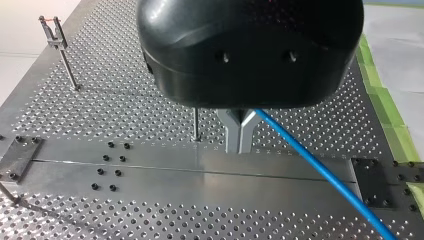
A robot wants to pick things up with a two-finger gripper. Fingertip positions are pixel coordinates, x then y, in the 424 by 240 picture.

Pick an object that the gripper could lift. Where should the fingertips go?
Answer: [[37, 31], [66, 24]]

